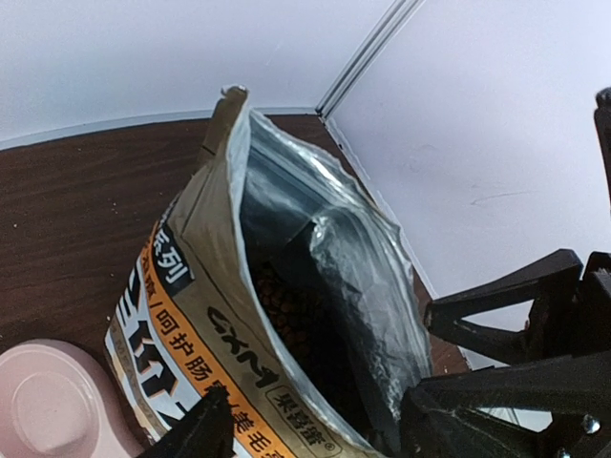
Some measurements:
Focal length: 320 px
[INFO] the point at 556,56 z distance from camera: 0.360 metres
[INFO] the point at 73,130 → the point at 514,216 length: 0.749 metres
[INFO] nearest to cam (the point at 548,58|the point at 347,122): the point at 548,58
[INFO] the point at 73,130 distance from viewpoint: 0.383 metres
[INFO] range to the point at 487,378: 0.089 metres
